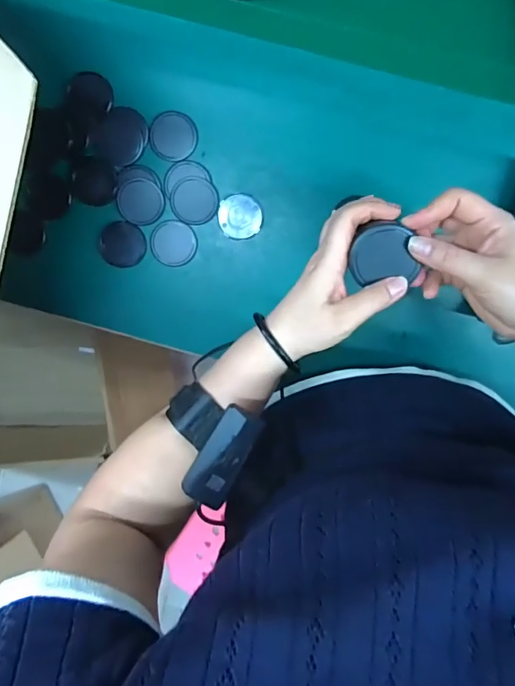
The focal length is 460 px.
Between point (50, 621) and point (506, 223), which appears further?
point (506, 223)

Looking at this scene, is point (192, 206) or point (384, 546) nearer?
point (384, 546)

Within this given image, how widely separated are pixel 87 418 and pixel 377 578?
1237mm

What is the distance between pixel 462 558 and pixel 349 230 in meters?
0.22

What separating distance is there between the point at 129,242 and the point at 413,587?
0.42 metres

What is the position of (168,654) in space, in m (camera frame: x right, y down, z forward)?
(-0.033, 0.114, 0.182)

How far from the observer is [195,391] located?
1.187 ft

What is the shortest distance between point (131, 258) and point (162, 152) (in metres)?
0.12

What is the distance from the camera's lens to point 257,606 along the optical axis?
0.19m

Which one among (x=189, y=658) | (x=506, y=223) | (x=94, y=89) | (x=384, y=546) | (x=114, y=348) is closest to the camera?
(x=189, y=658)

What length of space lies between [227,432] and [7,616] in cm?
15.2

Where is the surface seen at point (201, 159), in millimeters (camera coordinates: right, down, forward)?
(-61, -202, 481)

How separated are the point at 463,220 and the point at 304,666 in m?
0.30

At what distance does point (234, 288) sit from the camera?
0.51 meters

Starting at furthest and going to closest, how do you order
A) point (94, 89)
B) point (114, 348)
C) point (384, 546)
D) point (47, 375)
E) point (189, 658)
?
point (47, 375), point (114, 348), point (94, 89), point (384, 546), point (189, 658)

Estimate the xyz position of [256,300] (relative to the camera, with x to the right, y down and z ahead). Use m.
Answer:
(-0.001, -0.049, 0.507)

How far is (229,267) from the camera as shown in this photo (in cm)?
50.6

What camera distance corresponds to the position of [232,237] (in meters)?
0.50

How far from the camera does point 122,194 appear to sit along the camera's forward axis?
485mm

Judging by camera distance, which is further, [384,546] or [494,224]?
[494,224]

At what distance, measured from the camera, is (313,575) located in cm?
19.8

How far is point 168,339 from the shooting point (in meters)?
0.53

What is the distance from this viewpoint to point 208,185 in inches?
19.14
